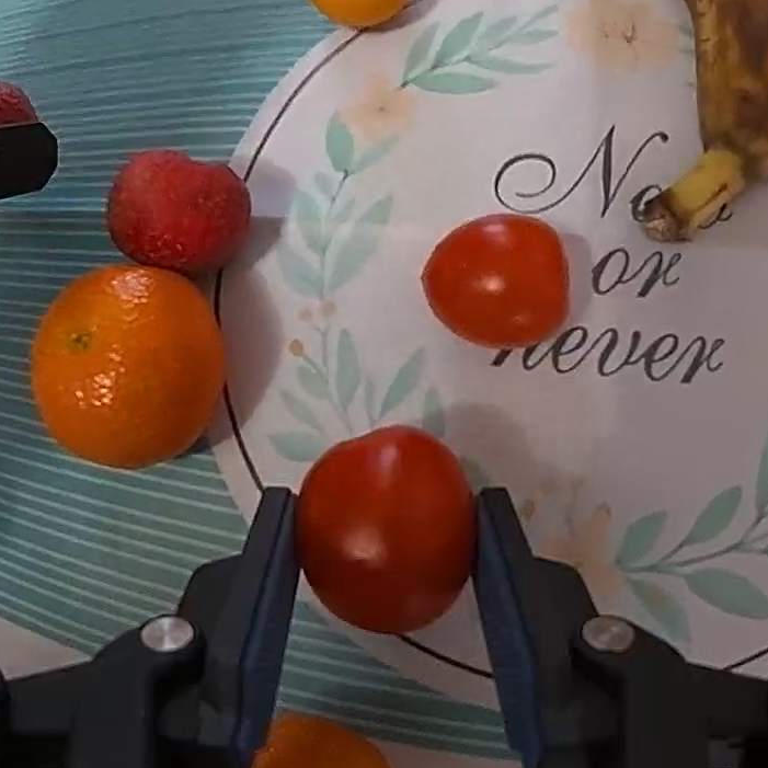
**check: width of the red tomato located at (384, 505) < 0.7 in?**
No.

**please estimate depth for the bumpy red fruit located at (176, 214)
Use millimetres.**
About 141 mm.

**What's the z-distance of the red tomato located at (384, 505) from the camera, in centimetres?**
About 10.5 cm.

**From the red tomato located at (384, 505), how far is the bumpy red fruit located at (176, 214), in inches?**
About 3.1 in.

